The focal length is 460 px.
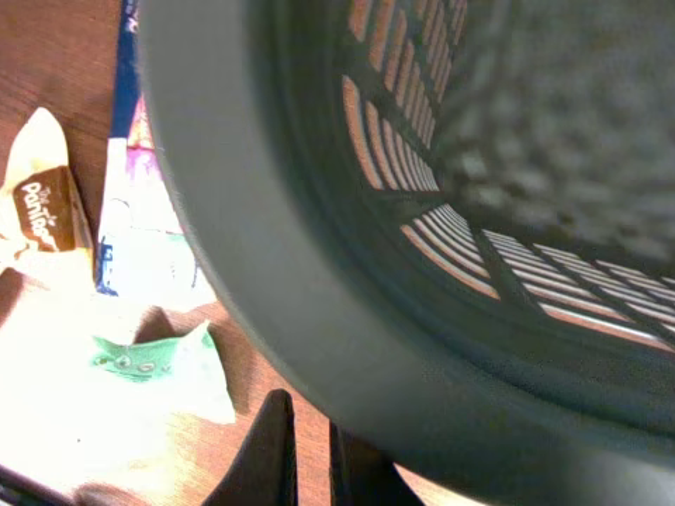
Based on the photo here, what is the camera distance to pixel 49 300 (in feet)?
1.297

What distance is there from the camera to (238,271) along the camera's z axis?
0.202ft

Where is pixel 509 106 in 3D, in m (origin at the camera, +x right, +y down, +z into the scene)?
(0.108, -0.092, 0.287)

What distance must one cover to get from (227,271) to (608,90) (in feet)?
0.978

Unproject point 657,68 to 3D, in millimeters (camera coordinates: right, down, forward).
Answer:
(191, -111, 272)

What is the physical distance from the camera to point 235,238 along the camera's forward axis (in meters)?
0.061

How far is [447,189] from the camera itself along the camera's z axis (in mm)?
291

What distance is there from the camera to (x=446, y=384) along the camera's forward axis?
0.059 meters

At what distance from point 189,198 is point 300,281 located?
0.019 metres

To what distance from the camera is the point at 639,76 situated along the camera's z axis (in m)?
0.274

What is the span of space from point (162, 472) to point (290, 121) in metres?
0.408

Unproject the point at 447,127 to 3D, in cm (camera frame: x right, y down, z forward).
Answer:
(7.0, -8.0, 29.0)

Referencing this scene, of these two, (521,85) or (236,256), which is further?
(521,85)

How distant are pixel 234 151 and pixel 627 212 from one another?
289 millimetres

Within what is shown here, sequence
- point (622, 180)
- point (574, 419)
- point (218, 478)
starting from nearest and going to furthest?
point (574, 419) < point (622, 180) < point (218, 478)

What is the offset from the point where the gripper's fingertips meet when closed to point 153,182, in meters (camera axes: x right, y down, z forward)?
(-0.122, -0.082, 0.210)

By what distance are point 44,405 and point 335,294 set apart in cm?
45.2

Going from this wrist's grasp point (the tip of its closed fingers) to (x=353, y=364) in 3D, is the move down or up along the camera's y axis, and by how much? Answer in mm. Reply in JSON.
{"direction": "up", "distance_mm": 19}

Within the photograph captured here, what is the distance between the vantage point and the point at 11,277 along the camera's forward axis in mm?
401

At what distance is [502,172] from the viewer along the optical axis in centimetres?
29.0

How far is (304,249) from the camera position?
0.198 feet

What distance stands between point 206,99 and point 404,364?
1.74 inches

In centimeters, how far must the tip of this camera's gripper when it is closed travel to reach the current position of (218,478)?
33.4

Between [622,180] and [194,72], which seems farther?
[622,180]

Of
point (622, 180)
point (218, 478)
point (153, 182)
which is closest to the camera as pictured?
point (622, 180)

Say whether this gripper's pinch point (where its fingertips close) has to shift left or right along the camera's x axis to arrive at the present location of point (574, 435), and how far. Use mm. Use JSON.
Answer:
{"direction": "right", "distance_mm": 31}

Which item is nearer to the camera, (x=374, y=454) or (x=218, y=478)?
(x=374, y=454)
